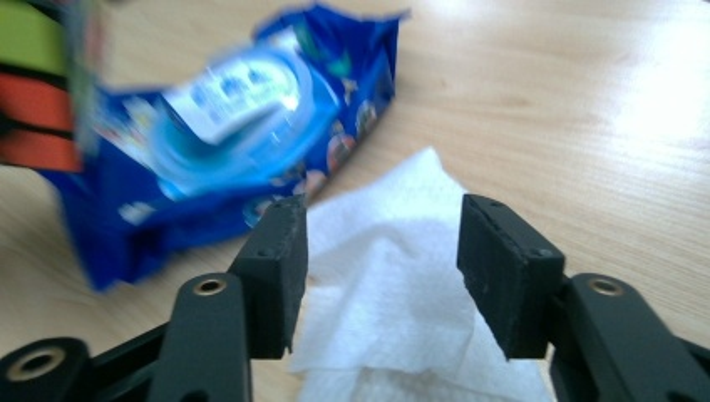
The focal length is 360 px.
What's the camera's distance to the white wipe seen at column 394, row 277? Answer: 149 mm
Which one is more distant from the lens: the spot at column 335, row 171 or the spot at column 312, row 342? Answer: the spot at column 335, row 171
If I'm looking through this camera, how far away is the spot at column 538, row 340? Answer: 72 mm
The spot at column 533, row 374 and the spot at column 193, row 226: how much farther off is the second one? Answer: 39 mm
